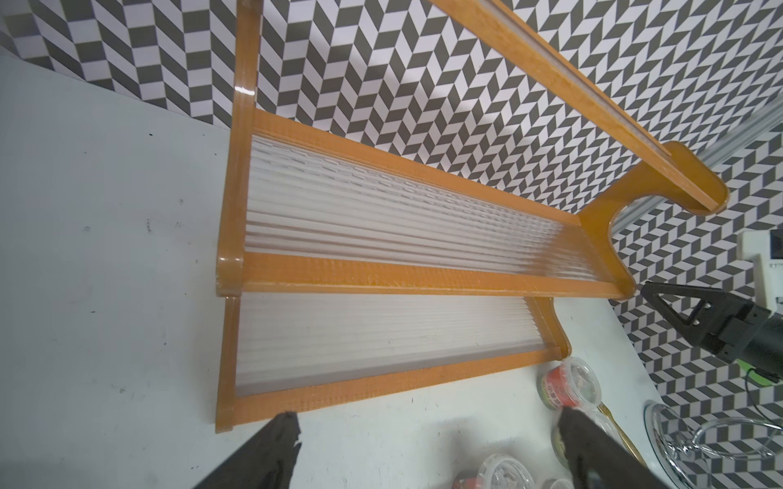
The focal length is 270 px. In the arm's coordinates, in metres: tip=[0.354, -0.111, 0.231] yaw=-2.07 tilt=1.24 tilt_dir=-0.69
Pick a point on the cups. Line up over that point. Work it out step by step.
Cups: at (504, 472)
Going straight down, the gripper lands at: (293, 477)
Error right in the image ≈ 0.191 m
Error up in the image ≈ 0.007 m
Image right, in the arm's axes = (cos(yaw), sin(yaw)) = (cos(-2.07), sin(-2.07)) = (-0.479, -0.878)
Image up, in the arm's axes = (-sin(yaw), cos(yaw)) = (0.878, -0.479)
Move = error right * image right + error up * image up = 0.191 * (-0.479, -0.878) + 0.007 * (0.878, -0.479) = (-0.085, -0.171) m
Target = tip + move = (0.354, -0.111) + (-0.085, -0.171) = (0.269, -0.282) m
Distance to move = sqrt((-0.085)^2 + (-0.171)^2) = 0.191 m
Already lined up (within 0.02 m)? 0.191 >= 0.02, so no
